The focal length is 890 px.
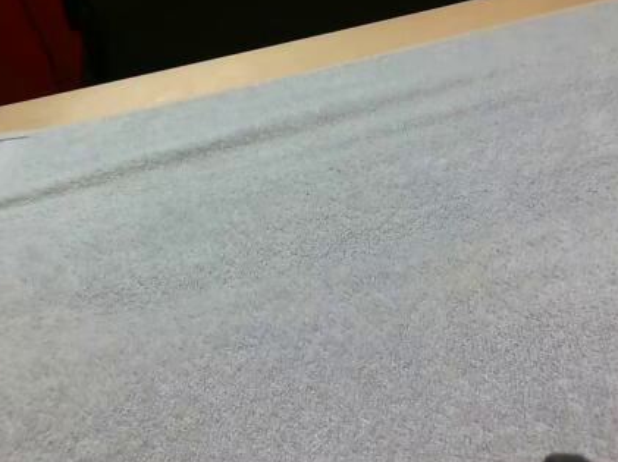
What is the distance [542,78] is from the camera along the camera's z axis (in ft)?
1.78

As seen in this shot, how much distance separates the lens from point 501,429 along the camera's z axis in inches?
14.28

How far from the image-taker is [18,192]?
0.55 m

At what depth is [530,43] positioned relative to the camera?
0.57 metres

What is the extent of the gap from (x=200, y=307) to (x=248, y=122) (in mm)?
160

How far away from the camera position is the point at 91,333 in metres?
0.44

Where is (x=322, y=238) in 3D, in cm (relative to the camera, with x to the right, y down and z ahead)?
(0.7, 0.4, 46.9)

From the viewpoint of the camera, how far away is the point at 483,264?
0.43 m

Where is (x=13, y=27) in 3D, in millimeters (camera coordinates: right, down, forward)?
(-392, -272, 1187)

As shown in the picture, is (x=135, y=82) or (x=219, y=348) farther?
(x=135, y=82)

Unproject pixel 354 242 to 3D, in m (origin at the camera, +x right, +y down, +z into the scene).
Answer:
(0.023, 0.006, 0.461)

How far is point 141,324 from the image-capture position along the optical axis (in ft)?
1.45

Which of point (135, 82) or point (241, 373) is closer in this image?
point (241, 373)

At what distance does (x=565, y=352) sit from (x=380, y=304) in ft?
0.29

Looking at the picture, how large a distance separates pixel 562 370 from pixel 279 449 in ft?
0.40

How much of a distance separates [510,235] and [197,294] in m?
0.16

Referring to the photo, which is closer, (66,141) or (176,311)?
(176,311)

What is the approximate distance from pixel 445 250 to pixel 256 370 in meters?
0.11

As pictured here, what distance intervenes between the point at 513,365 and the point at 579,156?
150mm

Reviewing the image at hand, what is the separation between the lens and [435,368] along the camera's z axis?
391 millimetres

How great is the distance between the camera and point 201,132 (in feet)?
1.85
